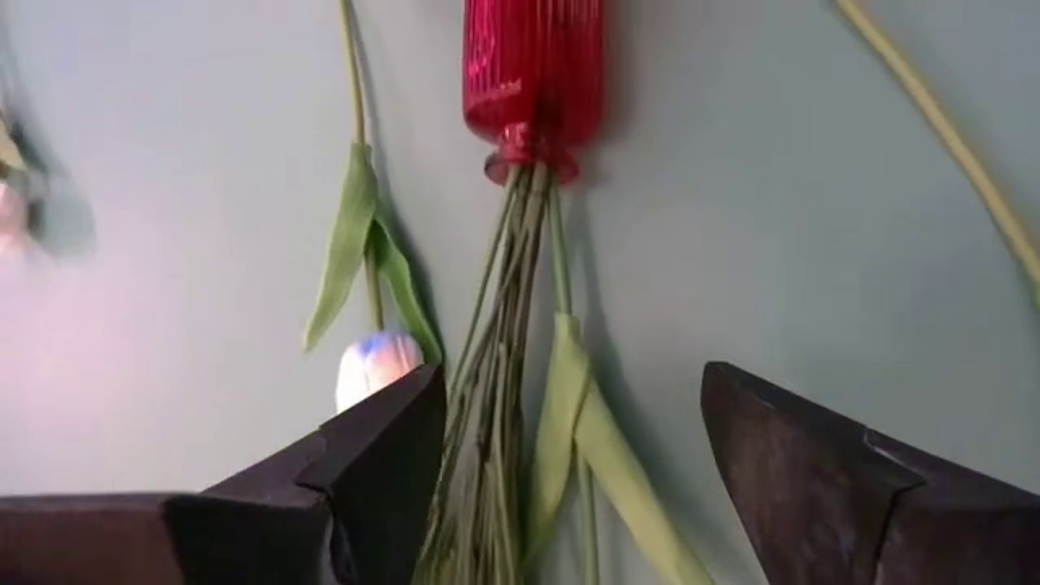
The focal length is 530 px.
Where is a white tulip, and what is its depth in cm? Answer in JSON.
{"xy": [384, 356], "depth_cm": 20.6}
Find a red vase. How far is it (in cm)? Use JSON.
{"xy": [532, 51], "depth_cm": 16.6}
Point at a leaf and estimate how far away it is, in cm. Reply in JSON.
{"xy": [359, 202], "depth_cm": 23.1}
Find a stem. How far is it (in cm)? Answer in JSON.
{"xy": [561, 273], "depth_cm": 19.9}
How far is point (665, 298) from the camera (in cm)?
19.3
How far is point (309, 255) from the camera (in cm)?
25.9
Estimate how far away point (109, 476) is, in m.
0.29
